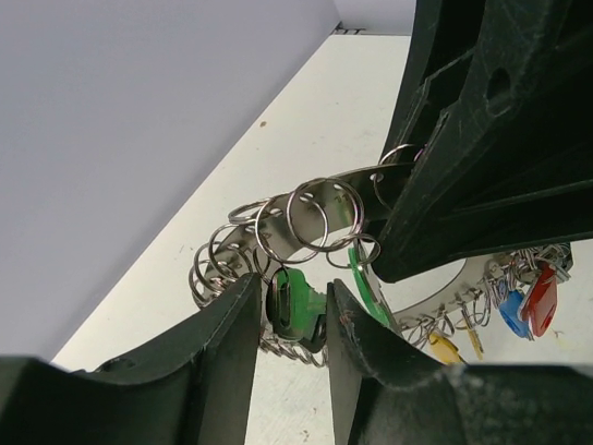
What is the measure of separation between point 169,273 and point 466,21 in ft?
2.023

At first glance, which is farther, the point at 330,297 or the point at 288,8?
the point at 288,8

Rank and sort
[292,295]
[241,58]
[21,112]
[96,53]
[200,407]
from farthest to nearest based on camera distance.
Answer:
[241,58] > [96,53] > [21,112] > [292,295] > [200,407]

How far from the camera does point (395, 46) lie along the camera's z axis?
0.764 meters

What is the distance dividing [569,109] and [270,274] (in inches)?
3.93

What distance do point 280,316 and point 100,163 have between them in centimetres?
58.1

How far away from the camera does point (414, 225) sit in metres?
0.123

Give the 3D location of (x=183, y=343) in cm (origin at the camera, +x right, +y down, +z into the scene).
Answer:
(-2.3, 2.4, 8.6)

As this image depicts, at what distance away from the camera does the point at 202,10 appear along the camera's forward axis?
68.7 centimetres

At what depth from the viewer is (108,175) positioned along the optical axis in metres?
0.656

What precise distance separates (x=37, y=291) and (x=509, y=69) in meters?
0.704

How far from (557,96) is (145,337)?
0.615 m

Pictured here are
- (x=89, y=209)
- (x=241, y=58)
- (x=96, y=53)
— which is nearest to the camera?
(x=96, y=53)

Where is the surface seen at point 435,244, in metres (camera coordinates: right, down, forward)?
(0.043, 0.007, 0.132)

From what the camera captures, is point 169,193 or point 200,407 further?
point 169,193

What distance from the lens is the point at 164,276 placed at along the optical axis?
66.5cm

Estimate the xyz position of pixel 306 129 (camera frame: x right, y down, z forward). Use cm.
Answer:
(1.8, -15.7, 73.0)

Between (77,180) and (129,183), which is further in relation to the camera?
(129,183)

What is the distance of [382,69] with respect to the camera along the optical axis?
0.740m

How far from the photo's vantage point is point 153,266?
688 millimetres

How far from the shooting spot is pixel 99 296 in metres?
0.701

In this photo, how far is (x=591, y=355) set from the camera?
363 millimetres

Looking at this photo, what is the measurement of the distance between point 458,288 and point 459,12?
0.134 m
